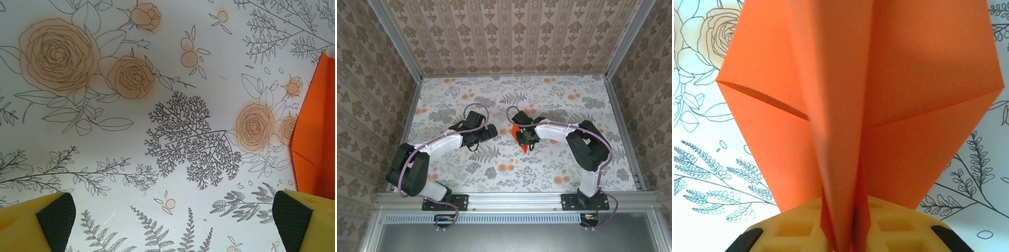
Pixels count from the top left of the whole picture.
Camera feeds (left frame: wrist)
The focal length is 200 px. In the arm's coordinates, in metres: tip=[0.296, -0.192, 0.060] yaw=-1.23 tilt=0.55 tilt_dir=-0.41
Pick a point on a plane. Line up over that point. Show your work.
Plane: at (317, 136)
Spot straight below the gripper: (145, 174)
Error right in the image ≈ 0.171 m
Error up in the image ≈ 0.017 m
Image right, in the arm's axes = (cos(yaw), sin(yaw)) = (cos(-1.23), sin(-1.23)) = (0.334, -0.942)
Image up, in the arm's axes = (-sin(yaw), cos(yaw)) = (0.942, 0.334)
Move = error right * image right + error up * image up = 0.171 * (0.334, -0.942) + 0.017 * (0.942, 0.334) = (0.073, -0.155) m
Goal = tip + move = (0.296, -0.192) + (0.073, -0.155) = (0.369, -0.347) m
Length of the move = sqrt(0.073^2 + (-0.155)^2) = 0.171 m
Already lined up (within 0.02 m)? 0.171 >= 0.02, so no
